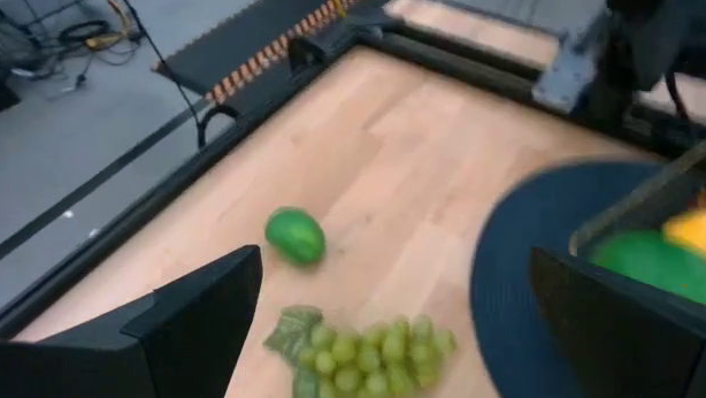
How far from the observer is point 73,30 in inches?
94.39

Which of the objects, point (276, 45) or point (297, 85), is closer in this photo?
point (297, 85)

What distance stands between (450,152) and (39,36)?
2.985 metres

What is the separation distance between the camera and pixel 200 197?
1.422 ft

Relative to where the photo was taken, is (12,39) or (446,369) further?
(12,39)

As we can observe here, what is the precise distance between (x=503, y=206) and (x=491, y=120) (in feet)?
0.462

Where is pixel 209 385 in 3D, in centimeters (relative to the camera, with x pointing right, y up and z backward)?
(-3.1, -4.0, -8.0)

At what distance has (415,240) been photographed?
1.271ft

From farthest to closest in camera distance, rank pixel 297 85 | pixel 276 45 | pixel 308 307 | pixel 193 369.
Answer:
pixel 276 45
pixel 297 85
pixel 308 307
pixel 193 369

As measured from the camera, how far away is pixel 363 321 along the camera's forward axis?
0.342 metres

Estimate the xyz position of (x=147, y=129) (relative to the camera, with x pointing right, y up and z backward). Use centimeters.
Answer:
(-102.4, 34.8, -187.0)

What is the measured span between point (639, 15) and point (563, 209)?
202mm

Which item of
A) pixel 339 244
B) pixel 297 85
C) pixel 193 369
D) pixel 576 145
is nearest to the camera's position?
pixel 193 369

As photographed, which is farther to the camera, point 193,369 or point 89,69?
point 89,69

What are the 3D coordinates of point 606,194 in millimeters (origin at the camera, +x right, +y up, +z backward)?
(281, 4, -403)

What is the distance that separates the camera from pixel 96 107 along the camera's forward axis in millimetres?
1989

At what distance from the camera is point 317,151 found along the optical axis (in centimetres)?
46.8

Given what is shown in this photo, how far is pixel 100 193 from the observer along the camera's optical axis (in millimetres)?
1640

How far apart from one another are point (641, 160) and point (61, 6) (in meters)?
3.186

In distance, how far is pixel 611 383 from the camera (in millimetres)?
75

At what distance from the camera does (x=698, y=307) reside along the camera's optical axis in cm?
6.6

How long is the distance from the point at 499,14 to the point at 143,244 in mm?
2255

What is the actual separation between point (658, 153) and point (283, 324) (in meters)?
0.467
